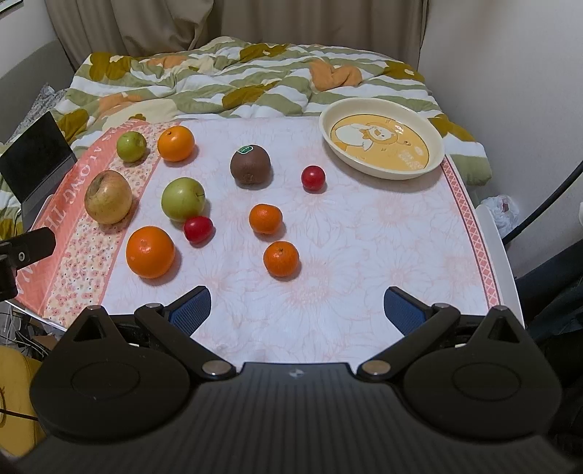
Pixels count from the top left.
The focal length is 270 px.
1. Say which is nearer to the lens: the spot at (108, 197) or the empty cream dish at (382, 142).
The spot at (108, 197).
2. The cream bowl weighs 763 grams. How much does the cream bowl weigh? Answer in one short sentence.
The cream bowl weighs 763 grams.
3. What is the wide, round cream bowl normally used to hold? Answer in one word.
Food
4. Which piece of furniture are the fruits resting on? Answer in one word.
Table
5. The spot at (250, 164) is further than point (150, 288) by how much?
6.3 centimetres.
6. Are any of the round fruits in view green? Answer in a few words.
Yes, some are green.
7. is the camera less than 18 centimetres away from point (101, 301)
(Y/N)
N.
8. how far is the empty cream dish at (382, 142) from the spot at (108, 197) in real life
40.6 centimetres.
